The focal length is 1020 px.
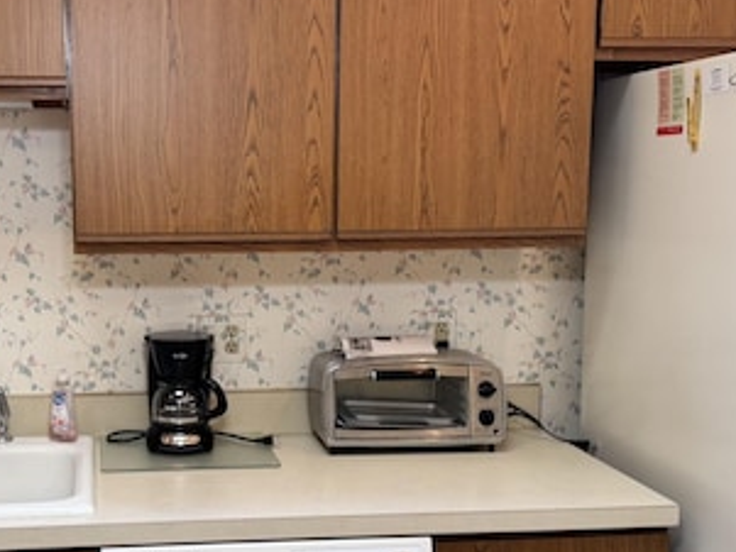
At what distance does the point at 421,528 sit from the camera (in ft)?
6.13

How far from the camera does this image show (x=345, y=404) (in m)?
2.34

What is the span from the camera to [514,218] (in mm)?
2178

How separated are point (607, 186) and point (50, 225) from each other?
4.11 ft

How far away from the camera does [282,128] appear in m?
2.04

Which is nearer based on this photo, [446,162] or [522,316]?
[446,162]

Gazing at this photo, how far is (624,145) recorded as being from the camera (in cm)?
229

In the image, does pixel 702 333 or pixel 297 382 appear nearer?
pixel 702 333

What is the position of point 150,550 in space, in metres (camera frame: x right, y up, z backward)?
(-0.38, -0.48, -1.74)

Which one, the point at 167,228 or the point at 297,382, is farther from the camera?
the point at 297,382

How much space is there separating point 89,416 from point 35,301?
296 millimetres

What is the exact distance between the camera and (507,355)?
2.57 m

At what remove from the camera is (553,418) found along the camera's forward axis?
2598mm

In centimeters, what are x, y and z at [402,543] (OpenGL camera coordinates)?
(6, -48, -185)

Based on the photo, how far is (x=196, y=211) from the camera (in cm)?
202

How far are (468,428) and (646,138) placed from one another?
2.34 feet

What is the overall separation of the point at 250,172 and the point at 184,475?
2.06ft

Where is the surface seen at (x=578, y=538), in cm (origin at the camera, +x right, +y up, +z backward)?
(38, -49, -196)

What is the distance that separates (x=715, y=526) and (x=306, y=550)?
0.75 m

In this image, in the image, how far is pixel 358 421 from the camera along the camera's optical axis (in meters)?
2.27

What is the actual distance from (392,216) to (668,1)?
0.70m
